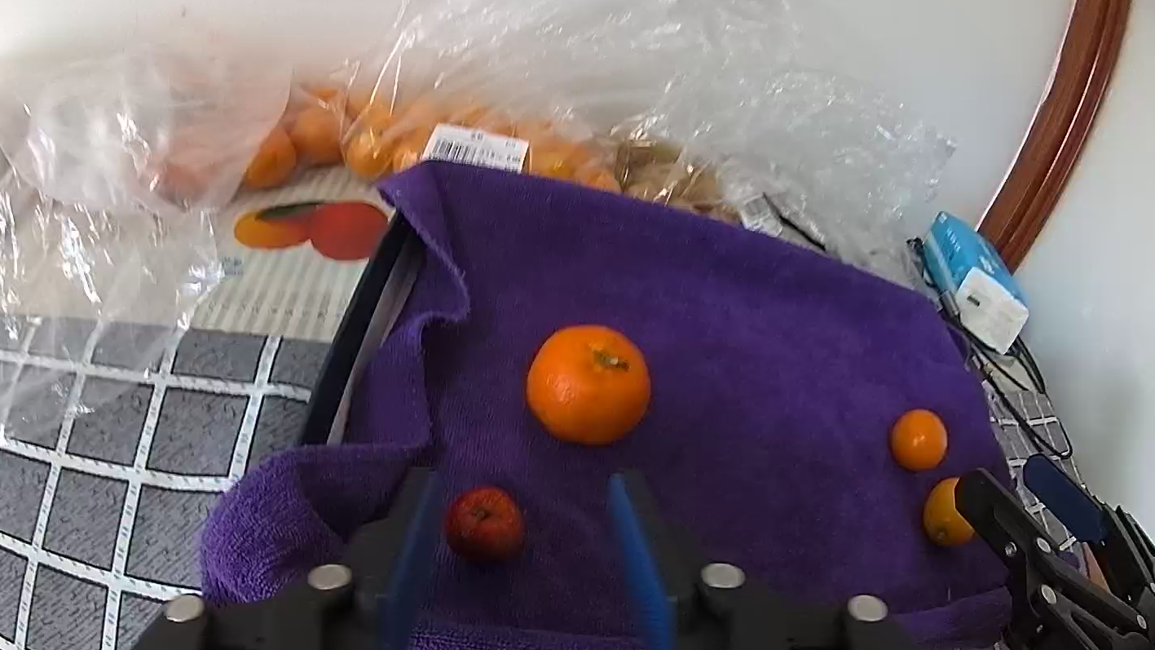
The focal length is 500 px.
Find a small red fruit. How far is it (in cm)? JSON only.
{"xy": [484, 521], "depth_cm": 13.5}
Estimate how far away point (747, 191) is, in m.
0.274
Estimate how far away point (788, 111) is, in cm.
28.6
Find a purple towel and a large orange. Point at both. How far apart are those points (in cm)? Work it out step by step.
Purple towel: pixel (738, 342), depth ≈ 23.2 cm
Large orange: pixel (588, 382), depth ≈ 15.8 cm
Gap across the image ≈ 8.6 cm
Depth gap = 23.2 − 15.8 = 7.4 cm
Straight-line distance = √(gap across the image² + depth gap²) = √(8.6² + 7.4²) = 11.3 cm
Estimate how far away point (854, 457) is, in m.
0.198
